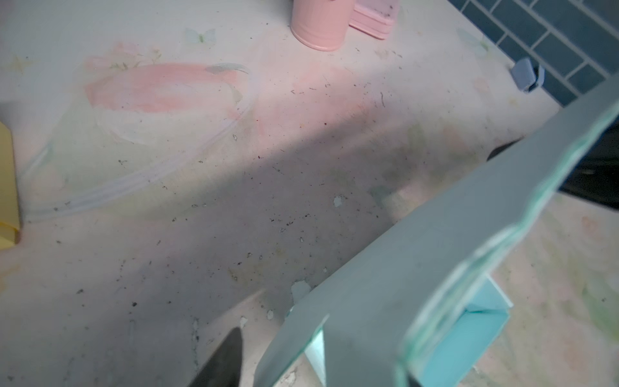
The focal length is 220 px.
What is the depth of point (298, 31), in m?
0.337
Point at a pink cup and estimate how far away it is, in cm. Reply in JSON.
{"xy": [321, 18], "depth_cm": 31.0}
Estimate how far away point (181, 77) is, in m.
0.273
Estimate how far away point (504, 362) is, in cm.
21.5
